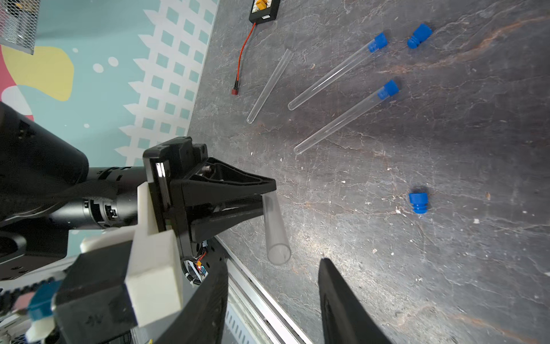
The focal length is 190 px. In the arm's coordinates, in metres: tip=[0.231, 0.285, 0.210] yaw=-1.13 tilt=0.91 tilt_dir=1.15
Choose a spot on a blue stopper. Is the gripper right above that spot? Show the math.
Blue stopper: at (422, 32)
Spot straight below the gripper: (372, 233)
Error right in the picture ≈ 0.076 m
Error up in the picture ≈ 0.219 m
Picture right, in the arm's axes = (cos(yaw), sin(yaw)) = (cos(-1.13), sin(-1.13)) = (0.427, -0.904)
Picture up, in the arm's axes = (-sin(yaw), cos(yaw)) = (0.904, 0.427)
Move = error right * picture right + error up * picture up = 0.076 * (0.427, -0.904) + 0.219 * (0.904, 0.427) = (0.230, 0.025) m
Goal = tip + move = (0.231, 0.285) + (0.230, 0.025) = (0.461, 0.310) m
Length of the move = sqrt(0.230^2 + 0.025^2) = 0.231 m
Lined up (within 0.02 m)? 0.231 >= 0.02, so no
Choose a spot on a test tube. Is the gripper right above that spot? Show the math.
Test tube: at (379, 42)
Spot straight below the gripper: (372, 233)
Error right in the picture ≈ 0.030 m
Error up in the picture ≈ 0.232 m
Picture right, in the arm's axes = (cos(yaw), sin(yaw)) = (cos(-1.13), sin(-1.13)) = (0.427, -0.904)
Picture up, in the arm's axes = (-sin(yaw), cos(yaw)) = (0.904, 0.427)
Move = error right * picture right + error up * picture up = 0.030 * (0.427, -0.904) + 0.232 * (0.904, 0.427) = (0.223, 0.072) m
Goal = tip + move = (0.231, 0.285) + (0.223, 0.072) = (0.454, 0.357) m
Length of the move = sqrt(0.223^2 + 0.072^2) = 0.234 m
Lined up (within 0.02 m)? 0.234 >= 0.02, so no
